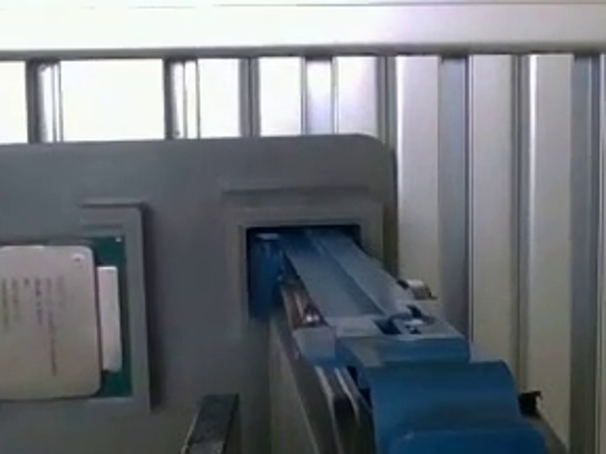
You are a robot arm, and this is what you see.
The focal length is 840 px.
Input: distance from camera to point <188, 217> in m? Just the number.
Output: 0.245
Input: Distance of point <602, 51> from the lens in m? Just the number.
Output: 0.256
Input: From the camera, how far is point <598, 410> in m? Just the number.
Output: 0.265
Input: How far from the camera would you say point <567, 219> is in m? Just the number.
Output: 0.259
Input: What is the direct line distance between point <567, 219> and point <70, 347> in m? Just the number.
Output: 0.153
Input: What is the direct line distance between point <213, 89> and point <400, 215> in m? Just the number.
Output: 0.068
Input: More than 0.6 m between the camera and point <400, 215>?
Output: No.
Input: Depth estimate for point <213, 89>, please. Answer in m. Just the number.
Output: 0.248
